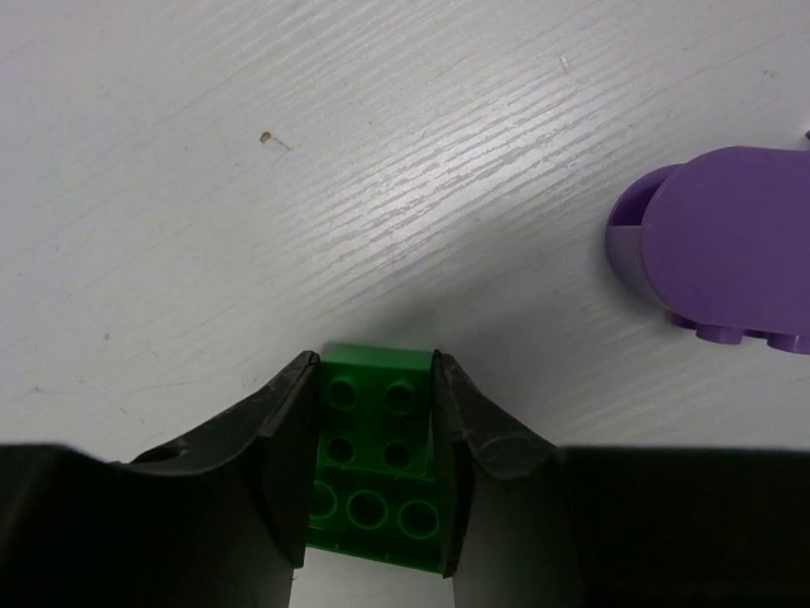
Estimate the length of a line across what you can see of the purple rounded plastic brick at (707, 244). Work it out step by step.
Actual size ≈ 4.2 cm
Endpoints: (707, 153), (707, 340)
Size in the image = 340 - 153 = 187 px
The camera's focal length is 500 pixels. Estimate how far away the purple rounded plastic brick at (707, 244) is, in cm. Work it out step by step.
Distance = focal length × actual size / size in the image = 500 × 4.2 / 187 = 11.2 cm
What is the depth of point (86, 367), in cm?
17.4
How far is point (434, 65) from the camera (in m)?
0.139
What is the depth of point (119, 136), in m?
0.159
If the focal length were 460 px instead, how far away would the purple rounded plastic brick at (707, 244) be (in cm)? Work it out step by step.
Distance = focal length × actual size / size in the image = 460 × 4.2 / 187 = 10.3 cm
